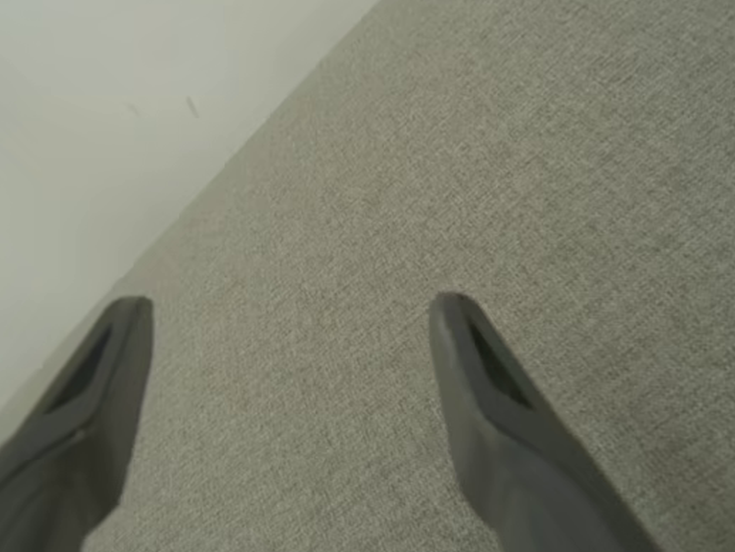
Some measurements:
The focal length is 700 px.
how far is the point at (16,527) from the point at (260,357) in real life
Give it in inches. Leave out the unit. 7.7
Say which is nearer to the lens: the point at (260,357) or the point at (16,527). point at (16,527)
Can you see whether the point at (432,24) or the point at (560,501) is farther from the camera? point at (432,24)
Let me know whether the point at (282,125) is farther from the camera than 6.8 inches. yep
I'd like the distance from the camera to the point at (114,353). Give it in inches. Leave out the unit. 3.6
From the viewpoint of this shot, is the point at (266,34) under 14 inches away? nope
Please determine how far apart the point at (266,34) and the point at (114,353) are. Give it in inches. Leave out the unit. 19.0
